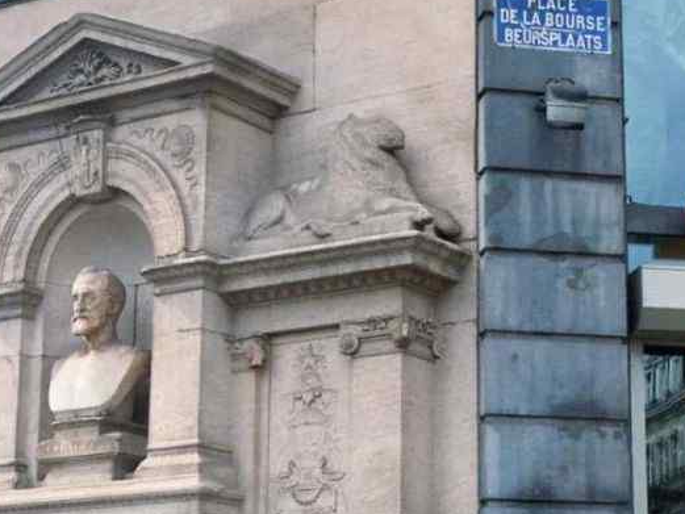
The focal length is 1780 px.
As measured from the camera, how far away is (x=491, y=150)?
14.1 m

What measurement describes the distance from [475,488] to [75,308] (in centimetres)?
397

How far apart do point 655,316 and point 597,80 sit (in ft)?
6.43

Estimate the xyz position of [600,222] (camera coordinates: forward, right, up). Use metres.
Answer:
(14.02, 2.04, 0.27)

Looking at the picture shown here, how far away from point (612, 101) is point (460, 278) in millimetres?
1915

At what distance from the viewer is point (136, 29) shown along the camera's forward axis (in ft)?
50.5

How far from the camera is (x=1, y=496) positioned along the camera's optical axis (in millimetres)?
15125

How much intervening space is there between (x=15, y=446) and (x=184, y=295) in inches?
85.7

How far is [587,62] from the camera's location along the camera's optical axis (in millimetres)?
14362

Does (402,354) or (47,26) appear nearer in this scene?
(402,354)

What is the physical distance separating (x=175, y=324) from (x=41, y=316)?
5.95 ft

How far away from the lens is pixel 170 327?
14.6 m

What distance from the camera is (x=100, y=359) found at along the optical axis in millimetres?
15284

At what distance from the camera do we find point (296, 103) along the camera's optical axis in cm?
1548

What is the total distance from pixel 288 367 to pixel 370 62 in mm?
2723

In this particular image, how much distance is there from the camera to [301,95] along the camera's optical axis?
609 inches

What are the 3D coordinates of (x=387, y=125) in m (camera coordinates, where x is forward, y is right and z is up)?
(14.68, 0.37, 1.08)

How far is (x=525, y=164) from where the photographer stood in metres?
14.1

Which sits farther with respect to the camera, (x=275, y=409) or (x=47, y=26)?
(x=47, y=26)

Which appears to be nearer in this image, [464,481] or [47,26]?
[464,481]

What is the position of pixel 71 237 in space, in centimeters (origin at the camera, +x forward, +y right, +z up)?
(1609, -242, 18)
